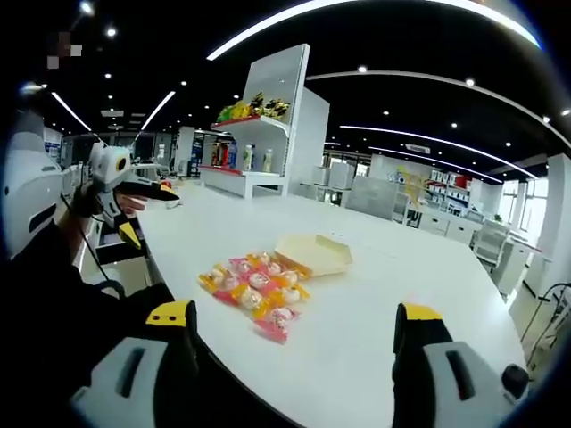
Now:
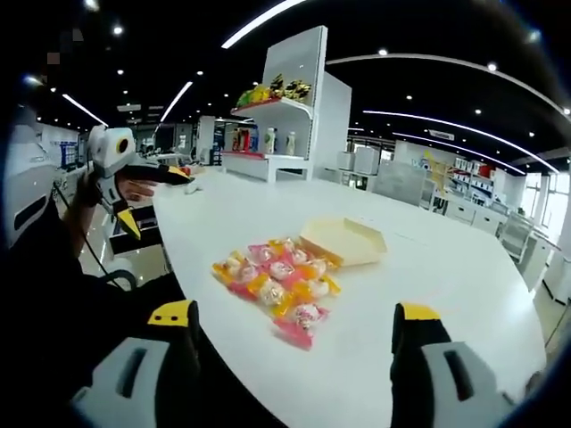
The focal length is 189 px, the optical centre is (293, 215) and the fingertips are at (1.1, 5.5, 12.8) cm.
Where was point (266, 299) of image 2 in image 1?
[247, 304]
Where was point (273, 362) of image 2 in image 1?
[255, 354]
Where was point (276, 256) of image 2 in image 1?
[253, 268]
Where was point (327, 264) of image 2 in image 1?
[299, 275]
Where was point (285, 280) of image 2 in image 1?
[262, 288]
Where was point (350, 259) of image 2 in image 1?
[319, 271]
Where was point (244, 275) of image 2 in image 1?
[227, 284]
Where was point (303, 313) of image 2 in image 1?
[278, 314]
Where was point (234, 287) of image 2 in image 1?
[219, 294]
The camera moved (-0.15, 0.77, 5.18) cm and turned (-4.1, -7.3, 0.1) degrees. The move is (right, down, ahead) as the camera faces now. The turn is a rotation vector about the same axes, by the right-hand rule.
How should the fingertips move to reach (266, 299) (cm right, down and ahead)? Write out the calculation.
Match in image 1: (247, 304)
Lens distortion: too large to triangulate
Depth ≈ 24.0 cm
Right of the camera ≈ -3.8 cm
Down from the camera ≈ 11.5 cm
From the fingertips = (right, down, depth) - fingertips = (-3.8, 11.5, 24.0) - (1.1, 5.5, 12.8) = (-4.9, 6.0, 11.2) cm
Would closing now pinch that exact spot? no
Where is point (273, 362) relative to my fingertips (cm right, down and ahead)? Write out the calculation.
Match in image 1: (255, 354)
Lens distortion: significant, but it mostly cancels in the depth
Without the rotation = (255, 354) rotated by (4.1, 7.3, -0.1) degrees = (281, 332)
Parallax in y = 332 - 362 = -30 px
Pixels from centre = 332 - 215 = 117 px
Depth = (focal length * move down - pixels from centre * move ahead) / parallax = (189 * 0.77 - 117 * 5.18) / (-30) = (145.53 - 606.06) / (-30) = -460.53 / (-30) = 15.4 cm
Right of the camera ≈ -2.1 cm
Down from the camera ≈ 15.5 cm
From the fingertips = (right, down, depth) - fingertips = (-2.1, 15.5, 15.4) - (1.1, 5.5, 12.8) = (-3.2, 10.0, 2.6) cm
Would closing now pinch that exact spot? no
